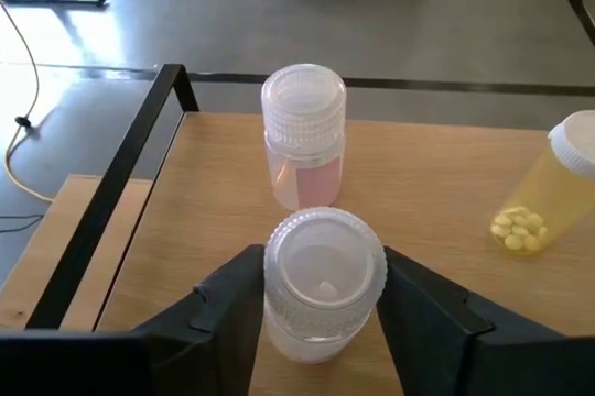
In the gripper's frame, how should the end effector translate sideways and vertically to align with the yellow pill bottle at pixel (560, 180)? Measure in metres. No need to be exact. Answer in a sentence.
It's 0.08 metres to the right and 0.02 metres up in the gripper's frame.

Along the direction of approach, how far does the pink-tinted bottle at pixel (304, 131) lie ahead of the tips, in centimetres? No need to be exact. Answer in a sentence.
The pink-tinted bottle at pixel (304, 131) lies ahead of the gripper tips, along the gripper axis, by 3 centimetres.

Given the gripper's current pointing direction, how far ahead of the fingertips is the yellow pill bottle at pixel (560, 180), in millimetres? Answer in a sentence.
Depth-wise, along the approach, the yellow pill bottle at pixel (560, 180) lies in front of the fingers by 16 millimetres.

